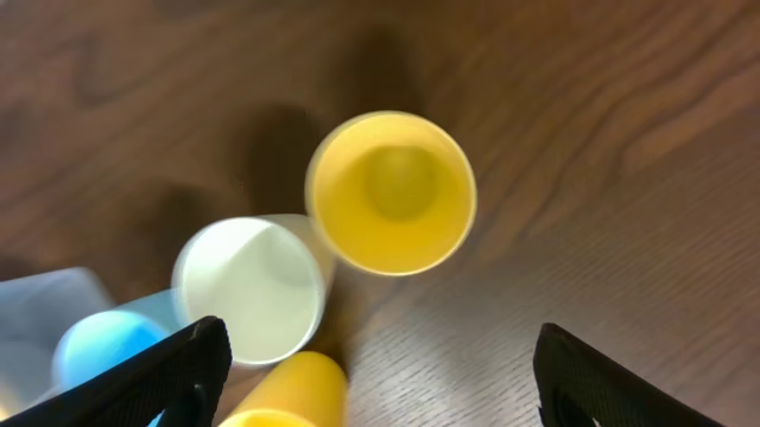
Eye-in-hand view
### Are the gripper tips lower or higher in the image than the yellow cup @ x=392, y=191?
lower

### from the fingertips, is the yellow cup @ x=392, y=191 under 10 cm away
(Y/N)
N

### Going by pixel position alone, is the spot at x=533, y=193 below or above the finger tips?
above

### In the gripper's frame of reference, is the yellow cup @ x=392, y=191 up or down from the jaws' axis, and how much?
down: 2.4 cm

